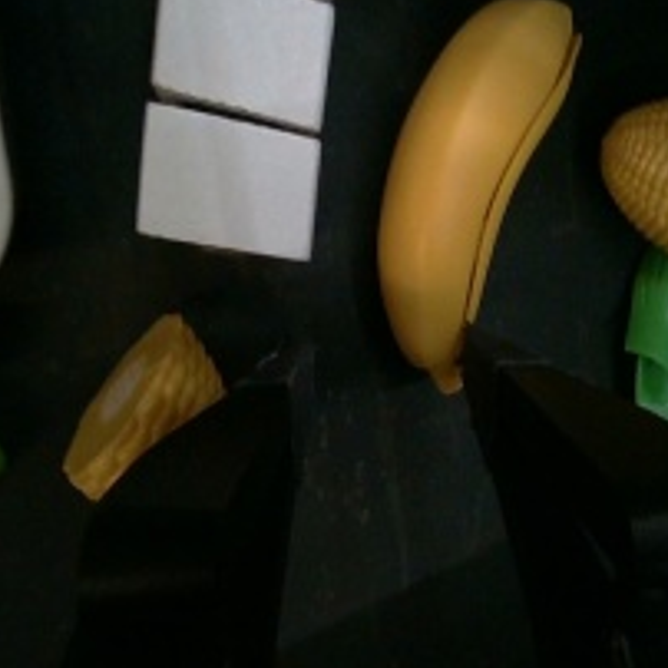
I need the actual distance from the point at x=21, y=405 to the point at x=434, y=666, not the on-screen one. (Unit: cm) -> 14.0 centimetres
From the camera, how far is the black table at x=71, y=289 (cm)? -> 13.7 centimetres
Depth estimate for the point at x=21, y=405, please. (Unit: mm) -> 138 millimetres
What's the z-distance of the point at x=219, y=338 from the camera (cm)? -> 14.7 centimetres
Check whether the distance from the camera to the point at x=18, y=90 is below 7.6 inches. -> yes
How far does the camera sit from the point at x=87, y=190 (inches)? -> 5.3 inches
